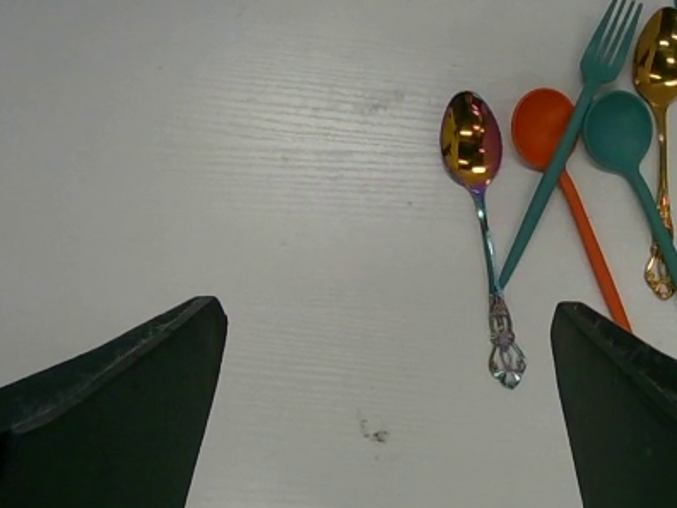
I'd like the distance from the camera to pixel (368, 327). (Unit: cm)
37.1 centimetres.
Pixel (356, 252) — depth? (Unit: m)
0.376 metres.
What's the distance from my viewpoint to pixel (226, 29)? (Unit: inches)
15.6 inches.
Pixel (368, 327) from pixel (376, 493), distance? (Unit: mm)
89 millimetres.
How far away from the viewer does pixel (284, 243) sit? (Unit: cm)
38.0 centimetres.
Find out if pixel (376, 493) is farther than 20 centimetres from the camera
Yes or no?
Yes.
